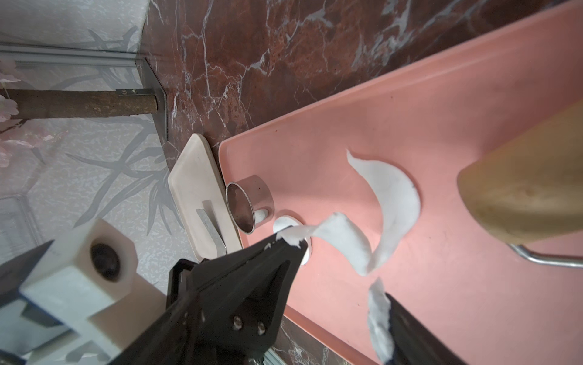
- Length of the straight line joining the surface at (220,46) and the surface at (333,151)? Reply in plain English.
- Straight line: 8.4 in.
- The surface at (220,46) is less than 5 in from camera, true? Write 1 for yes and 0 for no.
- 0
- Which one is closer to the lens, the surface at (277,141) or the surface at (448,107), in this image? Reply in plain English.
- The surface at (448,107) is closest.
